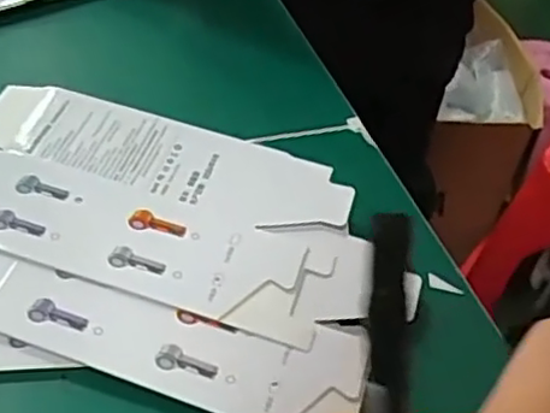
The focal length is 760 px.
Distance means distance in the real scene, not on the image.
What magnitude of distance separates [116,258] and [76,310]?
3.7 centimetres

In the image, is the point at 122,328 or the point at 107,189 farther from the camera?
the point at 107,189

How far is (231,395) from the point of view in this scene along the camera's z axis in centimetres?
37.4

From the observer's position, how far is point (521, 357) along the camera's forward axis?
0.31m

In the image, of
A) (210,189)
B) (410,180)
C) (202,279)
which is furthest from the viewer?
(410,180)

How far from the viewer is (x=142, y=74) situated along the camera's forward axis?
63.2cm

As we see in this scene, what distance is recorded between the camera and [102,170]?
1.501 feet

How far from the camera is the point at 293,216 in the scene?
453mm

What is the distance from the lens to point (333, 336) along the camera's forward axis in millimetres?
406

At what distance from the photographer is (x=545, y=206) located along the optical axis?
1.09 metres

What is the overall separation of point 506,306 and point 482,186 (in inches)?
9.91

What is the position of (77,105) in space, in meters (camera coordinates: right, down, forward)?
(-0.129, -0.066, 0.494)

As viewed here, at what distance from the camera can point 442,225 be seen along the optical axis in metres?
1.35

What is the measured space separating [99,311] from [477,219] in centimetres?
105.9

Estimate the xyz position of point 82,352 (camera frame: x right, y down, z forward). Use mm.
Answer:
(-97, 73, 380)

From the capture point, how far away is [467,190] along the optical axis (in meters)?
1.31

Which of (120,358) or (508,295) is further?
(508,295)

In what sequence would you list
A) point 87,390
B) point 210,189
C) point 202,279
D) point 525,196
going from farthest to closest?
point 525,196 > point 210,189 > point 202,279 > point 87,390

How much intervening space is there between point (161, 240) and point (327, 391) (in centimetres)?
12.5

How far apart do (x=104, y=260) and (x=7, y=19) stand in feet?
0.92

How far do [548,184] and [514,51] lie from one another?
45.9 cm

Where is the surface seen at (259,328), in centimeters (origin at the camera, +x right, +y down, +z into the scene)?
(-0.8, 6.4, 40.0)

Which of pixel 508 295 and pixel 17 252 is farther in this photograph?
pixel 508 295
